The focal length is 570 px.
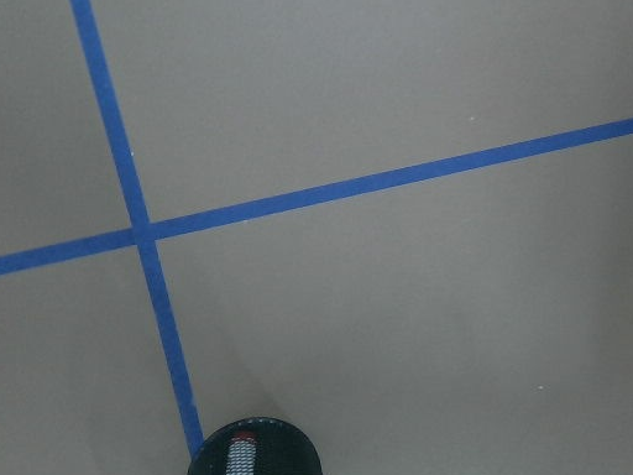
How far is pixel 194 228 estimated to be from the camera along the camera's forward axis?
0.33m

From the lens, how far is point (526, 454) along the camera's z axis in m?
0.38

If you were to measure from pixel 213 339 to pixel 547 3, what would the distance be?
29.4 cm

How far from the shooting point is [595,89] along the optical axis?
1.201ft

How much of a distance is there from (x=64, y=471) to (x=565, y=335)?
0.32 m

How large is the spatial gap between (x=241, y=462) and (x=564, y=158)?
0.27 m

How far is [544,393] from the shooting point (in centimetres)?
37.6

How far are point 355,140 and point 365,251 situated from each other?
68 millimetres

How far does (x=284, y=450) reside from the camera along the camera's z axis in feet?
1.02

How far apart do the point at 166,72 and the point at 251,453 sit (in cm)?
21.4

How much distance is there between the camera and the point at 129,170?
1.069ft

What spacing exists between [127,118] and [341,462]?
24.3 cm

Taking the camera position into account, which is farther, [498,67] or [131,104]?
[498,67]

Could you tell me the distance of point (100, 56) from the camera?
319 mm

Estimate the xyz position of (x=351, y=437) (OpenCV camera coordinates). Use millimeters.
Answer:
(22, 126, 357)

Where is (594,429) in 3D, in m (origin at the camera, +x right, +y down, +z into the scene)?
(0.192, 0.133, 0.384)

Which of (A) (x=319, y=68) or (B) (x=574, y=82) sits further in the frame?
(B) (x=574, y=82)

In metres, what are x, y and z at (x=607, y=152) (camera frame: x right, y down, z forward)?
(0.193, -0.056, 0.370)

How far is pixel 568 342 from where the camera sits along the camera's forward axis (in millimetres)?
376

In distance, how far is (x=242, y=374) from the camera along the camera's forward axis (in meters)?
0.34
